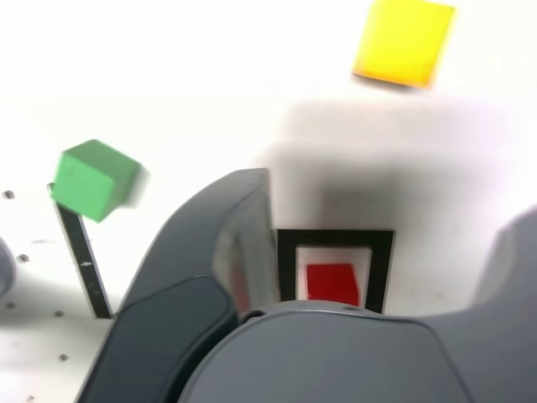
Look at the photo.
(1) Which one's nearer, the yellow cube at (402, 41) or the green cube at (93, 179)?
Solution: The yellow cube.
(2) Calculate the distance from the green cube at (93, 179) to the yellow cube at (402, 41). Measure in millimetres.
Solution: 209 millimeters.
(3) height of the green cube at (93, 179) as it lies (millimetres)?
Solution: 41 millimeters.
